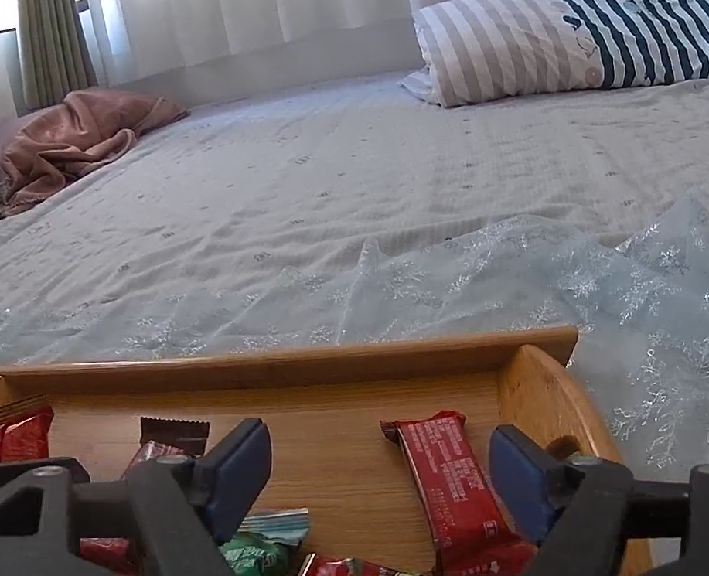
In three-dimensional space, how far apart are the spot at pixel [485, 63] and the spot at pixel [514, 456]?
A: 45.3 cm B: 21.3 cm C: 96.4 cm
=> C: 96.4 cm
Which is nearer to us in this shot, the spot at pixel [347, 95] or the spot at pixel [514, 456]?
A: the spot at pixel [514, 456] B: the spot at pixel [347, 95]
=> A: the spot at pixel [514, 456]
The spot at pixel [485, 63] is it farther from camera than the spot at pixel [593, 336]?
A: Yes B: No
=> A: Yes
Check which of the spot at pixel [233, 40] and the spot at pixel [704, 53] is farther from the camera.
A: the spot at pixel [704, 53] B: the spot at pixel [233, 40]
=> B: the spot at pixel [233, 40]
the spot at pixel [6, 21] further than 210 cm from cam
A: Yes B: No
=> B: No
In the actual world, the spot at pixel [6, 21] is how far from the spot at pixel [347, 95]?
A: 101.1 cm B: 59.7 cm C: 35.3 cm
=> A: 101.1 cm
